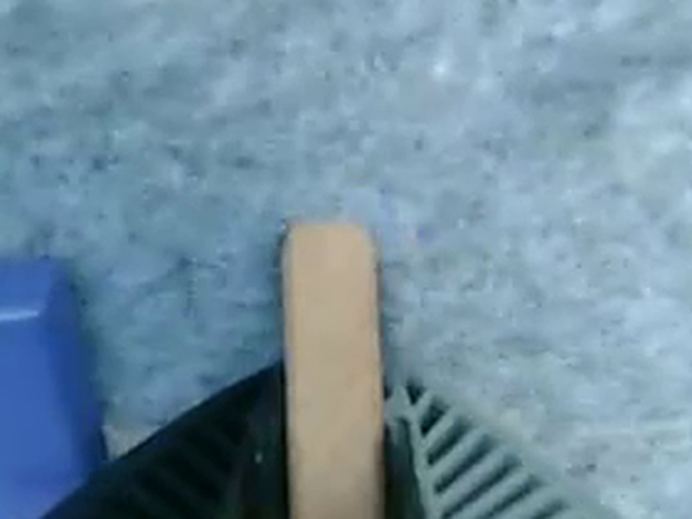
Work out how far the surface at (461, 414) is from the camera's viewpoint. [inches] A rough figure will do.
The camera is 4 inches from the surface at (461, 414).

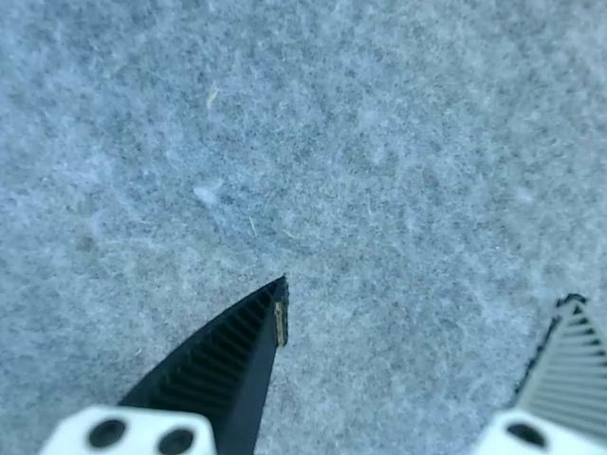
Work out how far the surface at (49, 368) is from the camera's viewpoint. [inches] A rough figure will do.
The camera is 5 inches from the surface at (49, 368).

